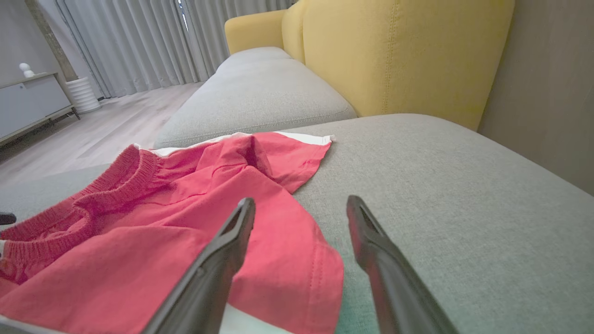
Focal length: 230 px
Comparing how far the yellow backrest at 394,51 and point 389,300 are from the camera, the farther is the yellow backrest at 394,51.
